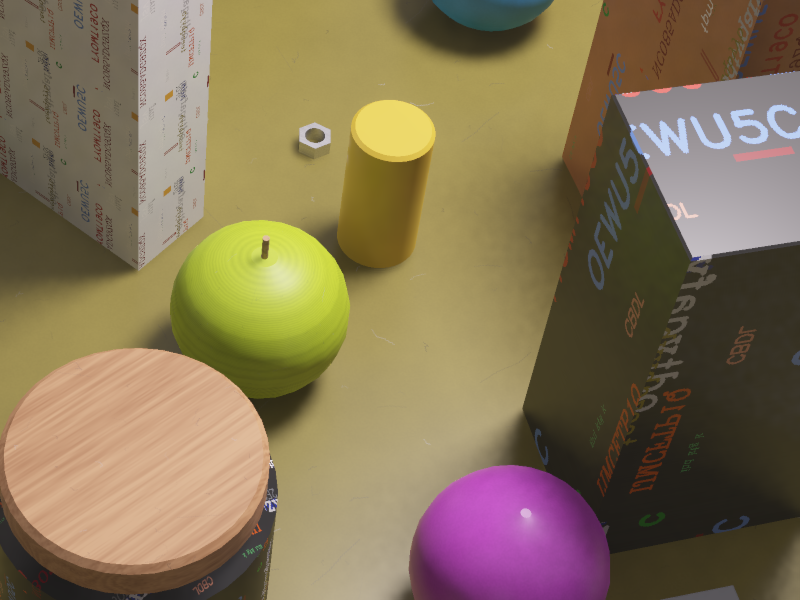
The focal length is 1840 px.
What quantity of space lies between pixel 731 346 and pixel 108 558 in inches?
7.86

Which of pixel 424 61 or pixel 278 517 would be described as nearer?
pixel 278 517

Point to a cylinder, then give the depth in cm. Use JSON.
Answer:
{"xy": [385, 182], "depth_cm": 68.5}

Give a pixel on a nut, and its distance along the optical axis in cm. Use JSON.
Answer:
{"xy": [315, 134], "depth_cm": 76.3}

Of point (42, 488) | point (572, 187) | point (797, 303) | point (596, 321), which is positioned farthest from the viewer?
point (572, 187)

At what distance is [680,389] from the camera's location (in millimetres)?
577

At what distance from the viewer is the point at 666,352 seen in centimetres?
55.8

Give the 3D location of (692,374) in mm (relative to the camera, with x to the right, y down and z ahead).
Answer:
(91, 23, 572)

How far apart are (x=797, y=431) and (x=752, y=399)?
0.035 m

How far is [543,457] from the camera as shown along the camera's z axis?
0.675 meters

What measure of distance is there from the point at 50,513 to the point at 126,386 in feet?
0.158

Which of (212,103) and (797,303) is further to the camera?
(212,103)

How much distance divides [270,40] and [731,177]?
1.011 feet

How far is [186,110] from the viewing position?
0.671m

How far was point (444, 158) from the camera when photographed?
0.767m

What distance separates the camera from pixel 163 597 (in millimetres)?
521

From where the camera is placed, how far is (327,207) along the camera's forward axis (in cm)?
74.3

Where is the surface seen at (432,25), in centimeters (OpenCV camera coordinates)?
(1.4, -12.2, 81.6)

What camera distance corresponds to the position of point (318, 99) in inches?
30.71
